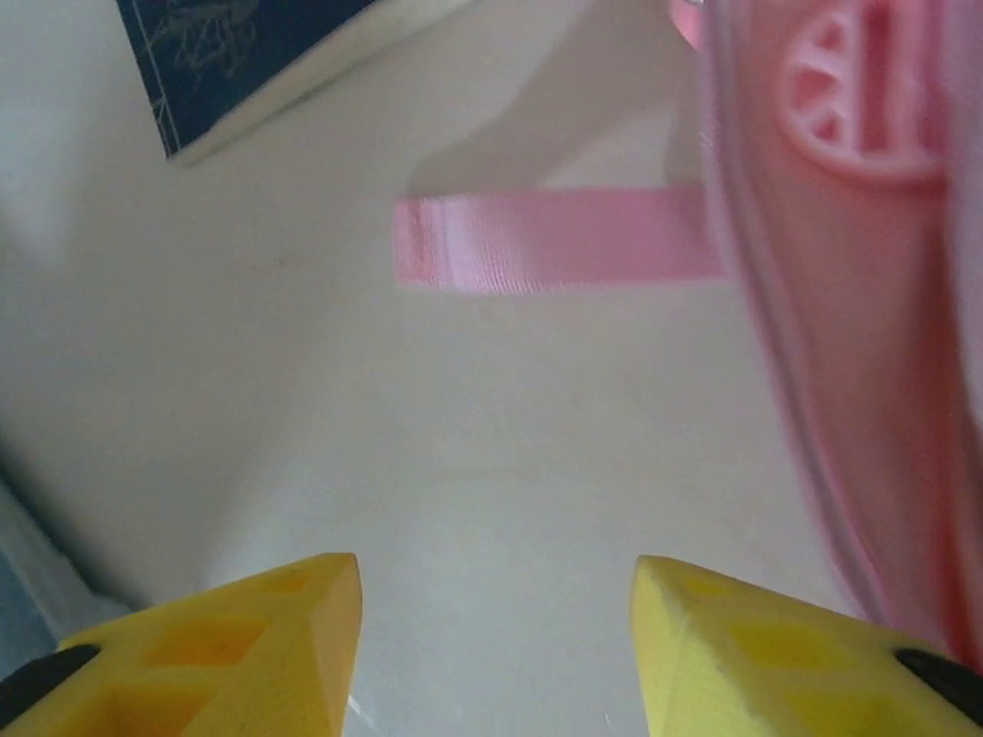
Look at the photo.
### To centre the navy book in the photo, should the camera be panned right or left?
left

### Dragging the navy book to the left in the image: toward the centre or away from the centre?
away from the centre

